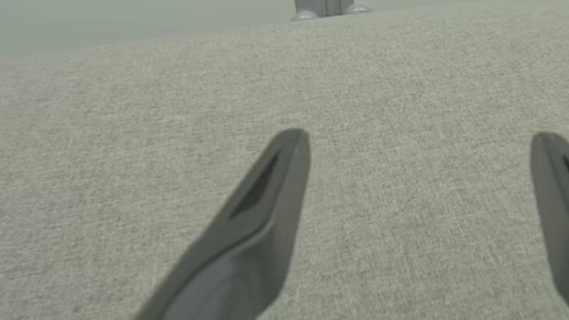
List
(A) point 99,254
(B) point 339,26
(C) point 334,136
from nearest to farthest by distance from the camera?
(A) point 99,254 → (C) point 334,136 → (B) point 339,26

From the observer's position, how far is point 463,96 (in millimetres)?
238

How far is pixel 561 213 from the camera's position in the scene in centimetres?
8.3

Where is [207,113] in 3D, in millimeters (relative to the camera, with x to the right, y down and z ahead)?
(-34, -22, 256)

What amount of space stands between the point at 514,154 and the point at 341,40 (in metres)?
0.146

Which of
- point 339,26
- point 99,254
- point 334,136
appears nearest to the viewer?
point 99,254

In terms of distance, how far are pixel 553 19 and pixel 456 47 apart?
0.078 m

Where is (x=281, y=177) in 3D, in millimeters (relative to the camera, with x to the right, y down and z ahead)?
(0, 3, 93)

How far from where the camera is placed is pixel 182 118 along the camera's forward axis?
0.256 meters

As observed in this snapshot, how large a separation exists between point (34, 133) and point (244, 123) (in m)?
0.094

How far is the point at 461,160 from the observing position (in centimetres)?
20.3

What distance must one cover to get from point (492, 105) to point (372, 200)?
8.1 cm

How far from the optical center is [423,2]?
2.212 ft

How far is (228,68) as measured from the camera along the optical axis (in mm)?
296

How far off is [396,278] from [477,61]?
14.8 cm

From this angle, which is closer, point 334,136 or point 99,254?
point 99,254

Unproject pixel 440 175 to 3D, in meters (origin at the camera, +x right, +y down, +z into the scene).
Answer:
(0.059, 0.006, 0.198)

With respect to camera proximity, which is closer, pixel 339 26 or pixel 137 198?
pixel 137 198

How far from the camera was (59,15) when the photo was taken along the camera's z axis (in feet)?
2.151

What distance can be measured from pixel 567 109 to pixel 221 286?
19.8cm

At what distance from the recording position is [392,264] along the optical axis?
17.1cm

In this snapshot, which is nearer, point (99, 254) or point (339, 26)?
point (99, 254)

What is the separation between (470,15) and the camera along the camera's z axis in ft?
1.055
